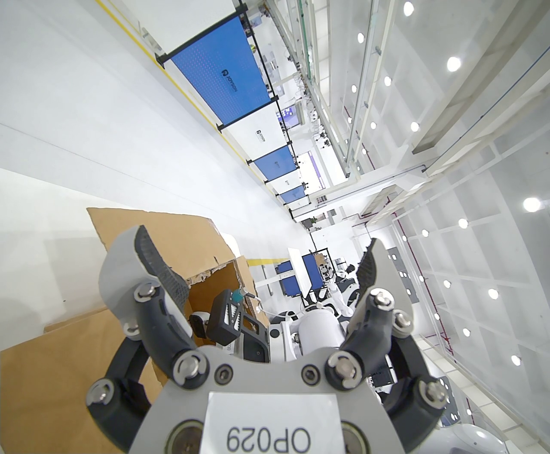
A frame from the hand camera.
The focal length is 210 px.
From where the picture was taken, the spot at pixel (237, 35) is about 2.39 metres away.
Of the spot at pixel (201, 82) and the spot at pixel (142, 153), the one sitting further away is the spot at pixel (201, 82).
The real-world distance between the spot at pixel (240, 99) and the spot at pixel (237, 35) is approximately 0.94 metres.
